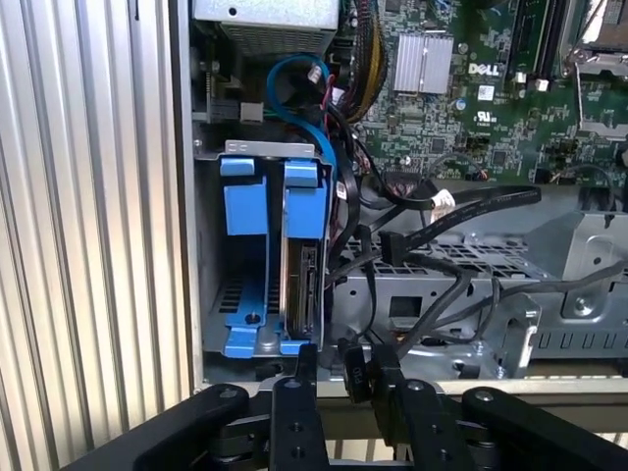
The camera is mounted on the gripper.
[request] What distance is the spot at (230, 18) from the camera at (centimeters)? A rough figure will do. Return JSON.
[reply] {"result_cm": 17}
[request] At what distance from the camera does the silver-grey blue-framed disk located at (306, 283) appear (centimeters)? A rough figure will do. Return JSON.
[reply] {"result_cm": 22}
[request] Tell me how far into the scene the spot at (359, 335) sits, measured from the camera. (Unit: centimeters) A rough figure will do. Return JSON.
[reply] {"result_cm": 28}
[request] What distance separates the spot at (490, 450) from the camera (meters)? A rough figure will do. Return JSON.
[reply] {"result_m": 0.10}
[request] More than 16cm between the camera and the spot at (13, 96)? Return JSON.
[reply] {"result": true}
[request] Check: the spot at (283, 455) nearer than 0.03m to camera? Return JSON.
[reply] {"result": false}
